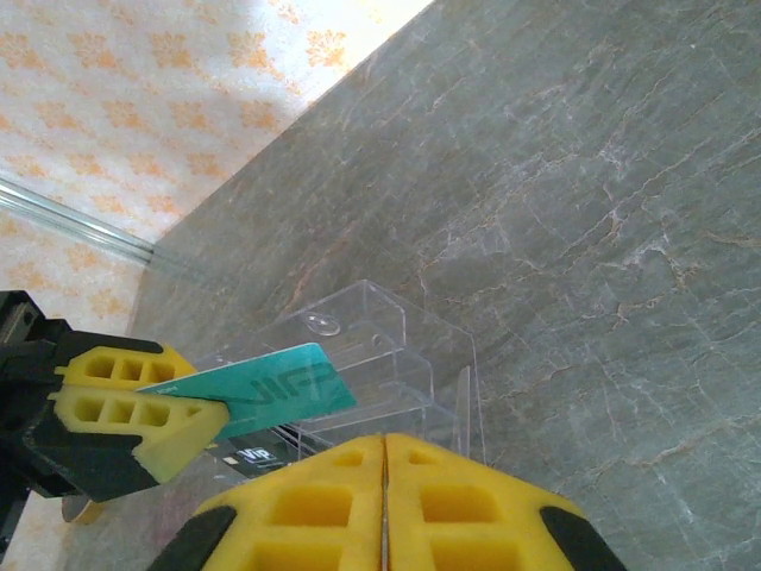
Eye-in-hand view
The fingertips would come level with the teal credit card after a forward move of 9.3 cm.
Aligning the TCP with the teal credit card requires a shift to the left.
